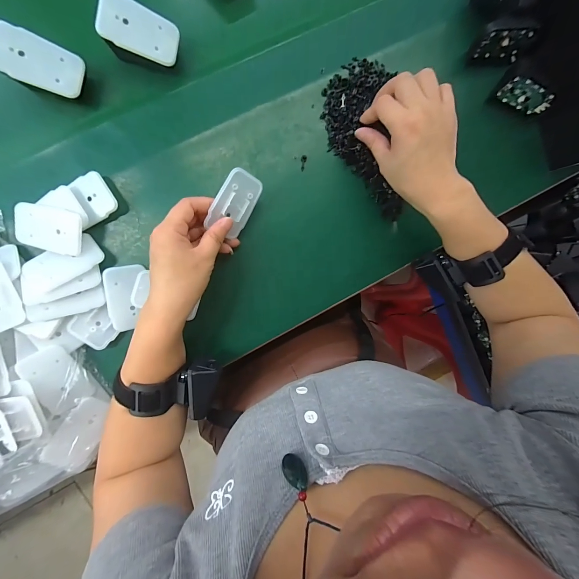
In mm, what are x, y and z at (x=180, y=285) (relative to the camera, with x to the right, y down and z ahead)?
(-98, -4, 251)

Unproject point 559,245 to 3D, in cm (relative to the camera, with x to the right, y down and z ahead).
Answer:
(55.3, -8.9, 57.0)

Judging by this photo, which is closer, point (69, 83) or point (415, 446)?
point (415, 446)

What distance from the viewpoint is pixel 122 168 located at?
0.307m

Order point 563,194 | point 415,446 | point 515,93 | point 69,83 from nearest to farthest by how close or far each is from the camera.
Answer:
point 415,446 → point 69,83 → point 515,93 → point 563,194

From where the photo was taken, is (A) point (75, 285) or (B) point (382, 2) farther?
(B) point (382, 2)

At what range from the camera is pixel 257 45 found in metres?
0.314

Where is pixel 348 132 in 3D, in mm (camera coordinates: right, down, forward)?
(69, -182, 324)

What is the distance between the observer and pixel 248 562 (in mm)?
168

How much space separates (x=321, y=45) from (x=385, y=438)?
1.370 feet

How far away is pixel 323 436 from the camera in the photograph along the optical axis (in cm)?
22.7

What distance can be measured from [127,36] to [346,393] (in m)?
0.398

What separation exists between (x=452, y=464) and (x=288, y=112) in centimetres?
36.4

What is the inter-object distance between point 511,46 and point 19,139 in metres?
0.566

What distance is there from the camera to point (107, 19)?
259 millimetres

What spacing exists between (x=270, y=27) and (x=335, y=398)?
0.417m

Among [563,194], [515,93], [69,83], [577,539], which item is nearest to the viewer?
[577,539]

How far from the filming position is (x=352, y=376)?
275 millimetres

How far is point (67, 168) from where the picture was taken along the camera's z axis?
11.81 inches

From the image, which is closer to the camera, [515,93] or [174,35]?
[174,35]

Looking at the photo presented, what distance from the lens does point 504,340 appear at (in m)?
0.305

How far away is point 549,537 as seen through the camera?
0.137 m

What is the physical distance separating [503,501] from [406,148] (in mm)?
274
